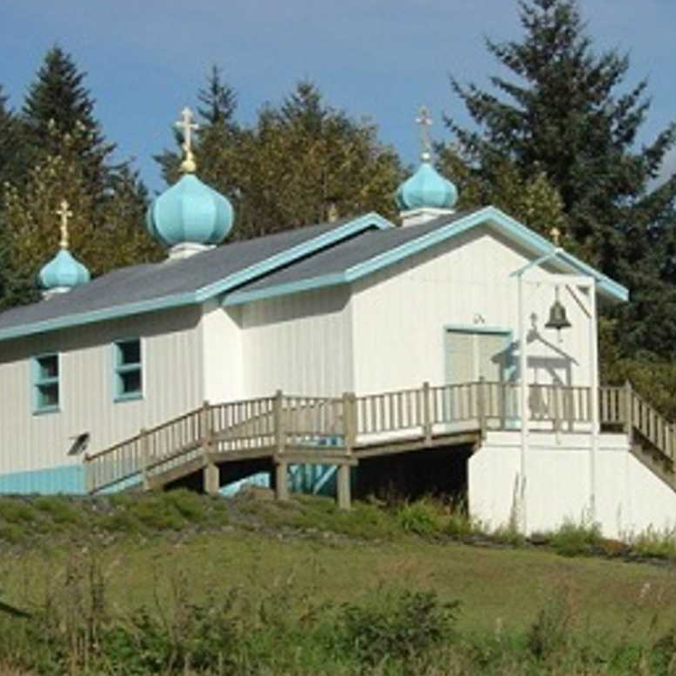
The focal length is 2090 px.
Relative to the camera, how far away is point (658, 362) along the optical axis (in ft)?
167

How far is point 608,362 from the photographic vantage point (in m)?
46.4

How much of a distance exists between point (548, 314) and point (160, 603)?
20.8 metres

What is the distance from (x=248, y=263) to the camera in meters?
34.5

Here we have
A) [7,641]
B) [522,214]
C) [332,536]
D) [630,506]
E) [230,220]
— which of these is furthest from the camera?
[522,214]

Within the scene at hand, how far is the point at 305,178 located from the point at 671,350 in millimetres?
11990

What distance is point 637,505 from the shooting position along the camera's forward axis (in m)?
32.9

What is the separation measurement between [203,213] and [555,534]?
11326 mm

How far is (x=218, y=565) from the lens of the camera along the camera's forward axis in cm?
2374

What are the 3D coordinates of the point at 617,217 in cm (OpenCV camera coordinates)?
(782, -338, 5852)

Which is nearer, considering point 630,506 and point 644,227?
point 630,506

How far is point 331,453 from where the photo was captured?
1201 inches

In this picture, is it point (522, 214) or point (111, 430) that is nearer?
point (111, 430)

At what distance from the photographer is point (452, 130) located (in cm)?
6146

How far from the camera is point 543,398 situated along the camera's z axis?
32.8m

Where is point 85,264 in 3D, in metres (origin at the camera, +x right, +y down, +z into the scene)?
(-6.81, -1.99, 56.43)

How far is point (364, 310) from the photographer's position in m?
32.4

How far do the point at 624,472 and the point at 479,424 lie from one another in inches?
124

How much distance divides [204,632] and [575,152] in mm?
47562

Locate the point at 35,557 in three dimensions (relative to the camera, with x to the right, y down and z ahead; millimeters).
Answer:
(-3164, 2297, 21896)

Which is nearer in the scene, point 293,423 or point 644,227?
point 293,423

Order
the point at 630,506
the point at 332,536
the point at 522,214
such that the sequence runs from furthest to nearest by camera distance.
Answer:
the point at 522,214
the point at 630,506
the point at 332,536

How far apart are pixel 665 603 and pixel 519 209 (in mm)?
32474
